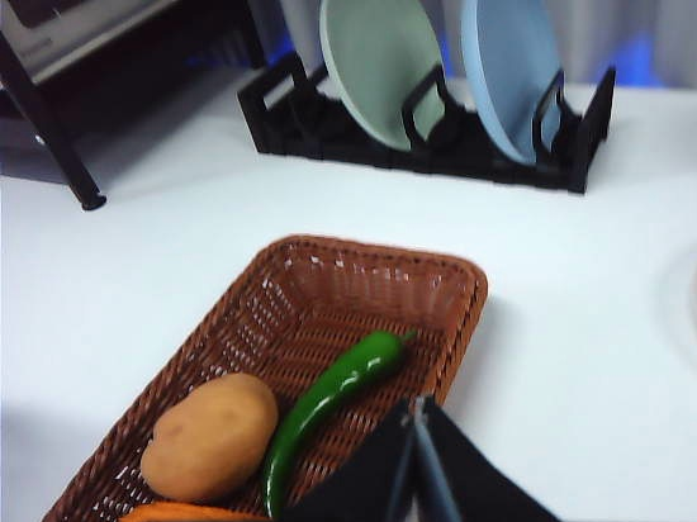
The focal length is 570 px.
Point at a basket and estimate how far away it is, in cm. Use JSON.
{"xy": [311, 294], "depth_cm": 49.1}
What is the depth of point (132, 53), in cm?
68.6
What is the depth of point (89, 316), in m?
0.54
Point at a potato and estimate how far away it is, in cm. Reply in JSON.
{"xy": [207, 446], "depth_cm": 34.3}
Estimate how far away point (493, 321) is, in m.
0.48
